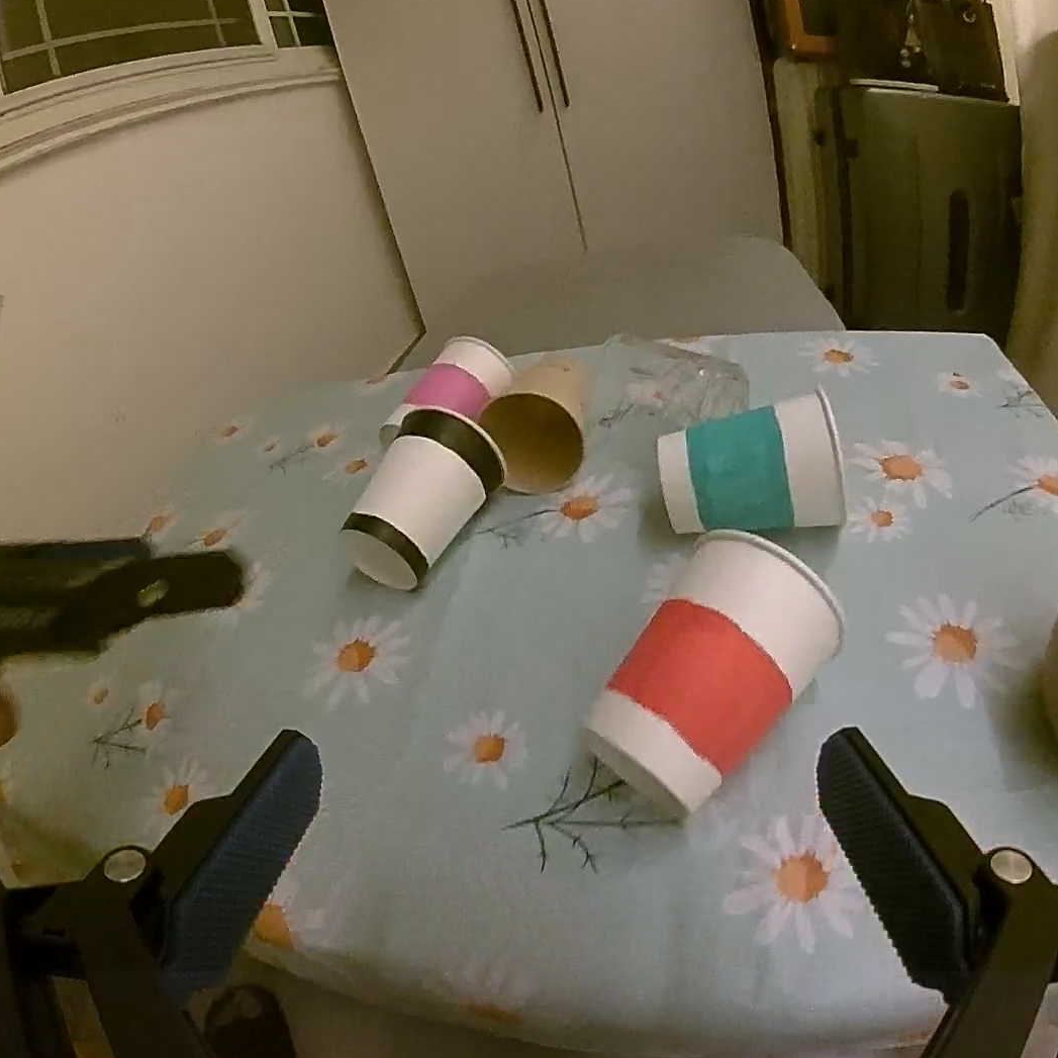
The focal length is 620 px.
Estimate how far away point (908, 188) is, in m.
0.770
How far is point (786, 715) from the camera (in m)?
0.244
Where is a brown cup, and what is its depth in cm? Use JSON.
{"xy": [535, 422], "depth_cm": 37.3}
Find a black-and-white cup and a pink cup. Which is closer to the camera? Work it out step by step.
Black-and-white cup: pixel (440, 468), depth ≈ 34.0 cm
Pink cup: pixel (468, 372), depth ≈ 41.6 cm
Compare the depths: 34.0 < 41.6
Closer to the camera: black-and-white cup
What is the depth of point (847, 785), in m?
0.097
